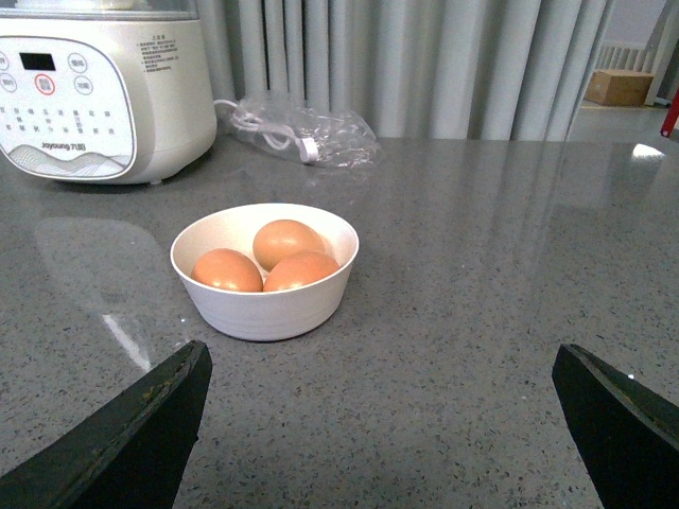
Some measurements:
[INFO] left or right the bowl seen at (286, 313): Left.
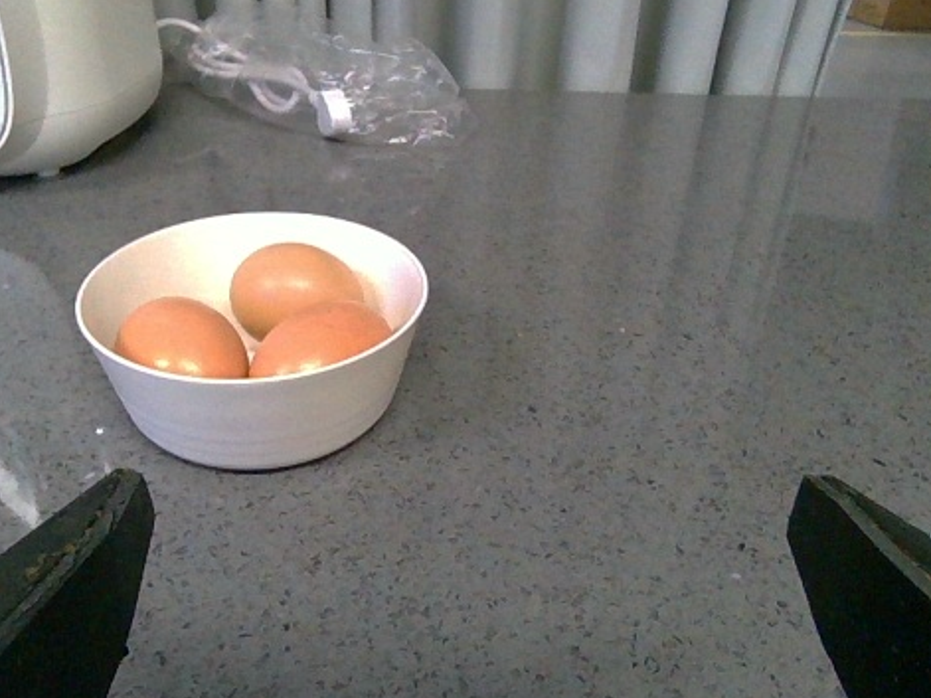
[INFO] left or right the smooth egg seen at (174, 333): Left.
